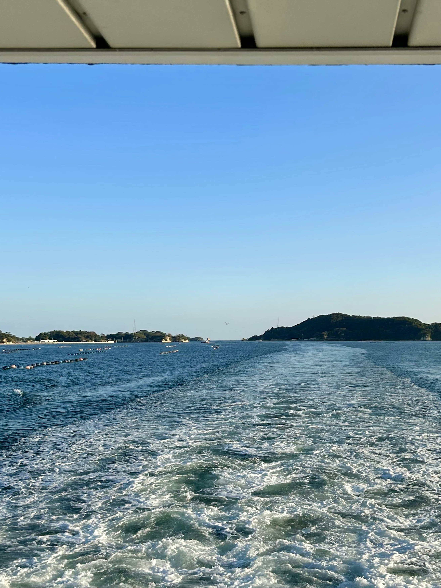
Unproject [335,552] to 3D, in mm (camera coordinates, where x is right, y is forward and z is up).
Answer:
(1666, 6361, -3778)

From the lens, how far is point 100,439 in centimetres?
1562

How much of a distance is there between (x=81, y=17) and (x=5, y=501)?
10362 mm

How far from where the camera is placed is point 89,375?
4643cm

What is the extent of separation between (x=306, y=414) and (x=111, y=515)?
11.0 metres

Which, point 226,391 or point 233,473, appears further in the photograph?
point 226,391

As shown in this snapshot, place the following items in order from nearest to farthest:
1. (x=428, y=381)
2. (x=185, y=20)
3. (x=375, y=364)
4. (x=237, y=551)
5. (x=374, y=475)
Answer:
(x=185, y=20) → (x=237, y=551) → (x=374, y=475) → (x=428, y=381) → (x=375, y=364)

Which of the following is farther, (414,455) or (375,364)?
(375,364)

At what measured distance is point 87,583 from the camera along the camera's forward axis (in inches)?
233

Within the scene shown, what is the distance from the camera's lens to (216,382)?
32.8 m

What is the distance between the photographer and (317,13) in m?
1.96

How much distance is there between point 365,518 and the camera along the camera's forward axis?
765cm

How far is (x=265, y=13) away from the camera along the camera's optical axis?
2.00 meters

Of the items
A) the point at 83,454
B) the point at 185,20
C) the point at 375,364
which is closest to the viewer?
the point at 185,20

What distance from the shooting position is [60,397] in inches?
1132

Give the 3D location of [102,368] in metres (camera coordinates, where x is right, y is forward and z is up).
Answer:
(-13.88, 55.78, -9.08)

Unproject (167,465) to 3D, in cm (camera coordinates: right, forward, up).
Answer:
(-132, 1145, -433)

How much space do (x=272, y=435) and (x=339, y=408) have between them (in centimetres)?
579

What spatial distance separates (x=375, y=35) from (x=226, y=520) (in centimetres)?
768

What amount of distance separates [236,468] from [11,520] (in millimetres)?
4823

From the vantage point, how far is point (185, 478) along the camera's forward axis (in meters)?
10.3

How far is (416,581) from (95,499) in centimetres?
637

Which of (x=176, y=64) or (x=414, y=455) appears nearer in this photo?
(x=176, y=64)
